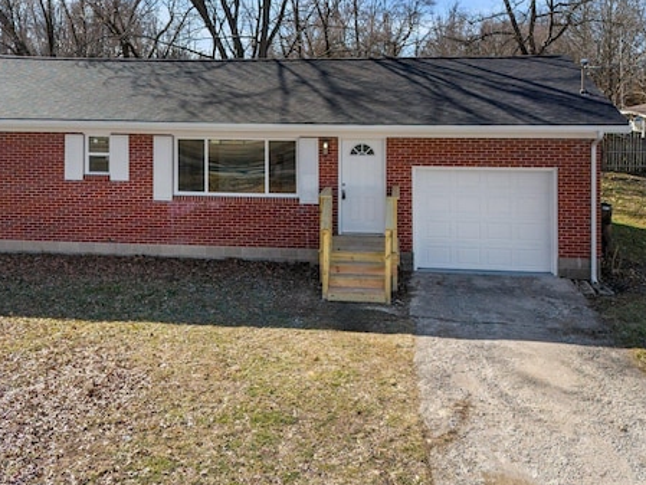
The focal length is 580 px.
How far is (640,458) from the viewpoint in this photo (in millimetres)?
4826

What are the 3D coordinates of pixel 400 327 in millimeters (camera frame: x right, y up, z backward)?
(1055, -1157, -7994)

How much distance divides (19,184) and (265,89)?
526 cm

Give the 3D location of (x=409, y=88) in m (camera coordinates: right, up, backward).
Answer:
(1.77, 3.16, -12.08)

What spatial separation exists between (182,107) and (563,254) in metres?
7.55

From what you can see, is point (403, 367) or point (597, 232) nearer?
point (403, 367)

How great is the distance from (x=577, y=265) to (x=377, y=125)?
13.9ft

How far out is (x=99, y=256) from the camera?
11136 millimetres

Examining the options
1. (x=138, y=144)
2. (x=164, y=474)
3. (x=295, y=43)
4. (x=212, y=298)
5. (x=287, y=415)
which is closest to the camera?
(x=164, y=474)

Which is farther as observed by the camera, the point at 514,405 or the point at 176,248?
the point at 176,248

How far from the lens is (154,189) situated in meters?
11.1

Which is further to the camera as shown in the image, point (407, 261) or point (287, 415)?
point (407, 261)

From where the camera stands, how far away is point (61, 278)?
9.98 metres

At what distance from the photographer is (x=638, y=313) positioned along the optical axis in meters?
8.63

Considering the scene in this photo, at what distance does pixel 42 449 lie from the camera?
464 centimetres

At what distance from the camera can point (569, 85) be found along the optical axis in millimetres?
11700

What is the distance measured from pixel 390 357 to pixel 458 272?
4164 mm

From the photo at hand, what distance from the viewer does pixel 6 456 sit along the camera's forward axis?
4.52 metres

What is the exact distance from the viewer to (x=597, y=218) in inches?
403

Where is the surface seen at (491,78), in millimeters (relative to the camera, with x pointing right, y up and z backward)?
(3556, 3472, -12497)

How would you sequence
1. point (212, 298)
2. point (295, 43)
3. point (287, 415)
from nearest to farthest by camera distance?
point (287, 415)
point (212, 298)
point (295, 43)

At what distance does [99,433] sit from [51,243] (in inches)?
291

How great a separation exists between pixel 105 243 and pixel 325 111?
494 centimetres
